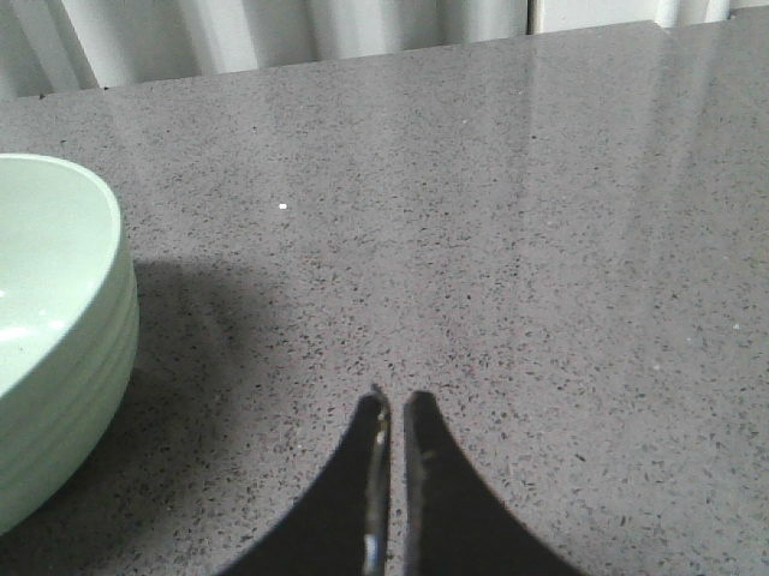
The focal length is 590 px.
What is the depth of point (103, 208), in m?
0.246
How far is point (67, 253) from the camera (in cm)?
29.1
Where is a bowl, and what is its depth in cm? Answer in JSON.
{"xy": [67, 282], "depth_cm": 29.7}
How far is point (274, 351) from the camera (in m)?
0.299
